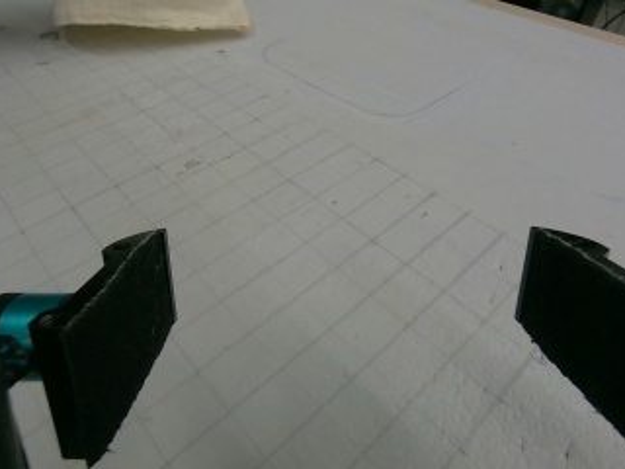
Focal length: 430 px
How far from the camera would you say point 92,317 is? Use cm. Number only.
6.7
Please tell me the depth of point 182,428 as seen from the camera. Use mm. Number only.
138
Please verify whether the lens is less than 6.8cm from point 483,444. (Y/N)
N
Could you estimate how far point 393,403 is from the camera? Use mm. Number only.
145
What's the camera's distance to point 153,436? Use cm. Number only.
13.6
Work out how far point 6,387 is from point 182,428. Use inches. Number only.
3.7
